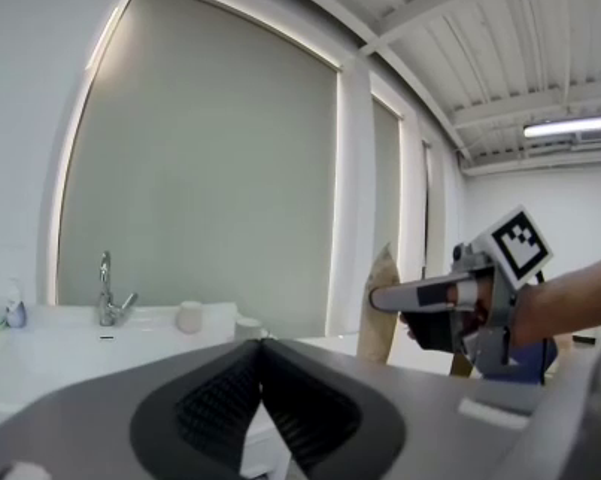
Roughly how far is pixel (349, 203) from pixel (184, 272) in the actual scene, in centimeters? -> 116.1
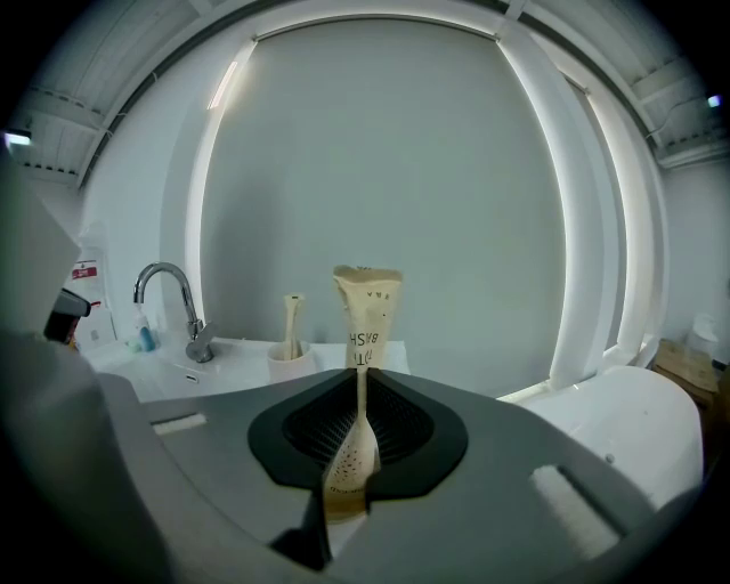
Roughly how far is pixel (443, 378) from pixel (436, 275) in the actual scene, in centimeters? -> 37.9
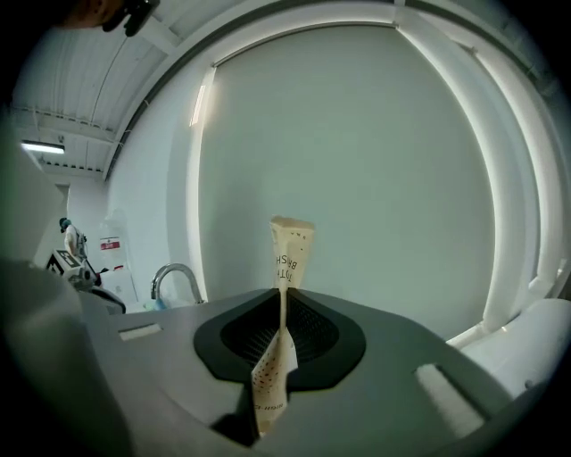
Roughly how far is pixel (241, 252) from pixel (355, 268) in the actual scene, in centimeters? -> 46.0
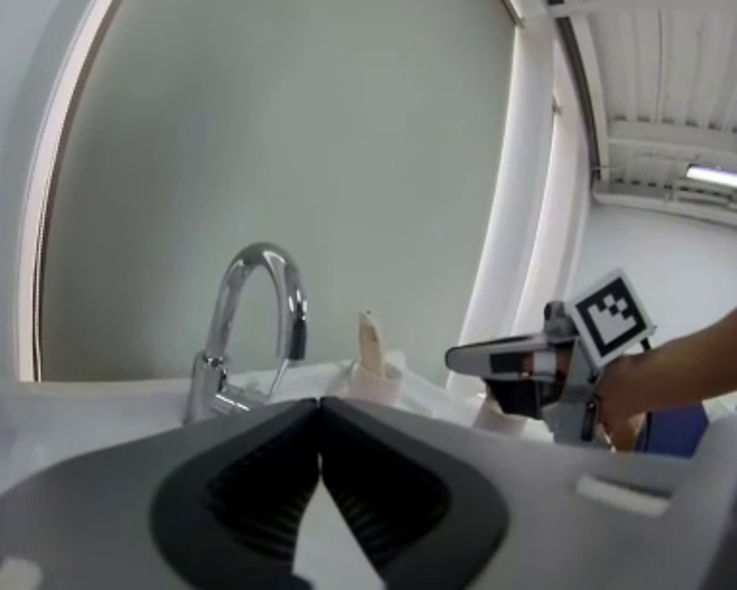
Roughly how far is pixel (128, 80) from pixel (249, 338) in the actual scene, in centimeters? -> 52.1
